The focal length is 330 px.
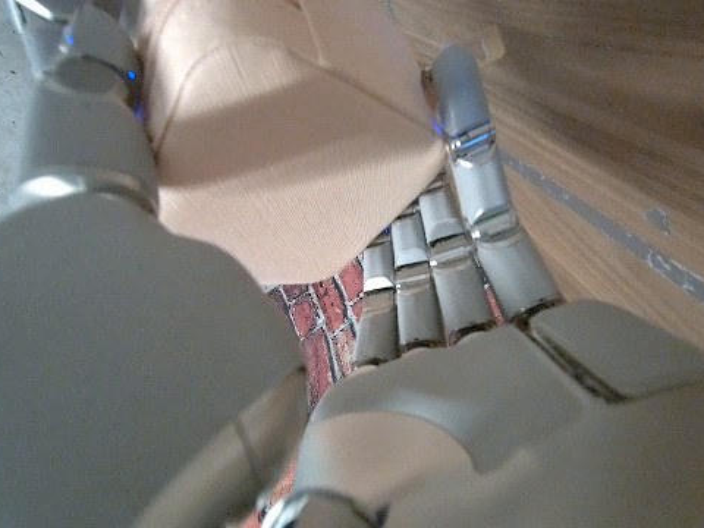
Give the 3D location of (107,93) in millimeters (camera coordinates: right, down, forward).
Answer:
(-56, -36, 80)

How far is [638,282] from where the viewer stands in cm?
23.6

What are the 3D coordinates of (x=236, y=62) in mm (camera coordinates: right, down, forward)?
(-27, -44, 80)

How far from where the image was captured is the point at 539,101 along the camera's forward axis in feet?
0.82

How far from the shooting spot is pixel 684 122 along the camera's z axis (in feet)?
0.51

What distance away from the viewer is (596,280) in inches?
11.35

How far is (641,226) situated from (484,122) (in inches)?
7.44

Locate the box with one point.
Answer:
[277,147]

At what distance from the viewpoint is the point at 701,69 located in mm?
138

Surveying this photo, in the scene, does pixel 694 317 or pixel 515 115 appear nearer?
pixel 694 317

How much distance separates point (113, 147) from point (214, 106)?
2.4cm

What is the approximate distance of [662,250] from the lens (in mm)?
201

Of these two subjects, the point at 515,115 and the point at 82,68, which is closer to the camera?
the point at 82,68

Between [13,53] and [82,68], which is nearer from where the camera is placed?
[82,68]

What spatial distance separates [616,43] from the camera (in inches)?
6.70

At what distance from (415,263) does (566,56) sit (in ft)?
0.61

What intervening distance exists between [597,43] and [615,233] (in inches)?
4.92

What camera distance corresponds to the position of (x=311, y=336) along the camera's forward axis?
0.71m
